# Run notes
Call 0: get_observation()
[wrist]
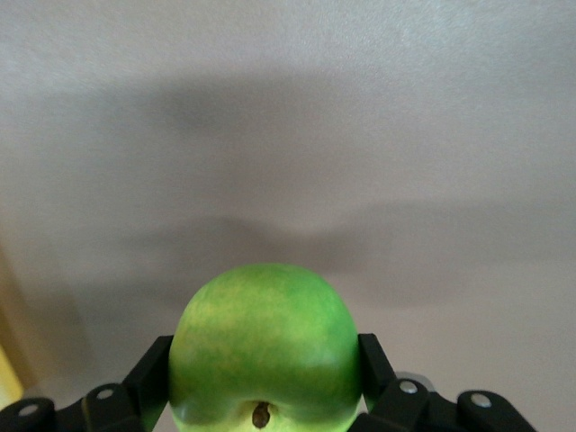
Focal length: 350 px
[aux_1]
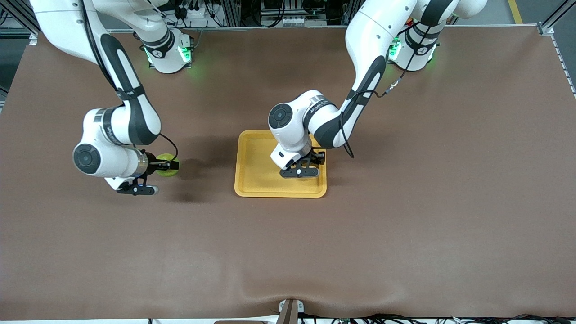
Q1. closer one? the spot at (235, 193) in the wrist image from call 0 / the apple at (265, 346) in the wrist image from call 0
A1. The apple at (265, 346) in the wrist image from call 0

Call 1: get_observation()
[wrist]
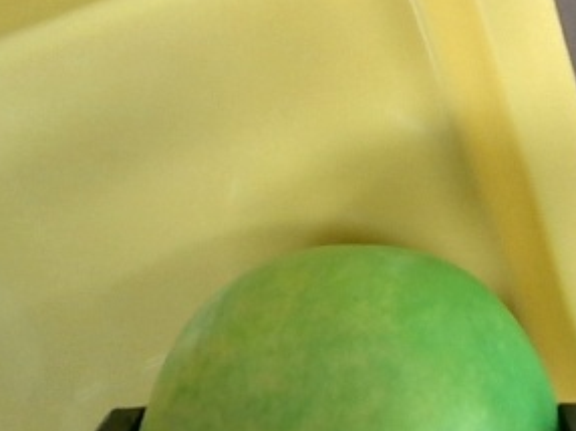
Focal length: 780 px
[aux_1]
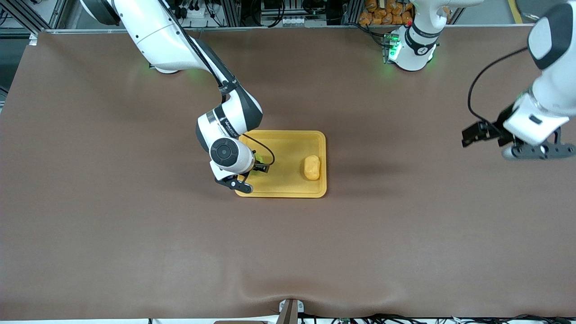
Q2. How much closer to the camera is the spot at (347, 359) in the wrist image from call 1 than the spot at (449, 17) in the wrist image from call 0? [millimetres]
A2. 46 mm

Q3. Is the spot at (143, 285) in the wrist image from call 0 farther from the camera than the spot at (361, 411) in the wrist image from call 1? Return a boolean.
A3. True

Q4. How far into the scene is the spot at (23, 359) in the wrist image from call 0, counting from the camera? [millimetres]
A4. Around 304 mm

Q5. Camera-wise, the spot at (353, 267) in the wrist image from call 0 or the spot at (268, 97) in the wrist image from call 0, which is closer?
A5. The spot at (268, 97) in the wrist image from call 0

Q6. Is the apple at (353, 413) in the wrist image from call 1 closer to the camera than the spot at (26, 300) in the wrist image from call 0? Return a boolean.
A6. True

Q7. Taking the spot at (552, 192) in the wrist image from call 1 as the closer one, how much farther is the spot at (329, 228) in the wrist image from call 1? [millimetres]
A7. Around 38 mm

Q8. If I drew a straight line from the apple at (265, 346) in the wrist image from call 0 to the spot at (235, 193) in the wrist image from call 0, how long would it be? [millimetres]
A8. Around 123 mm

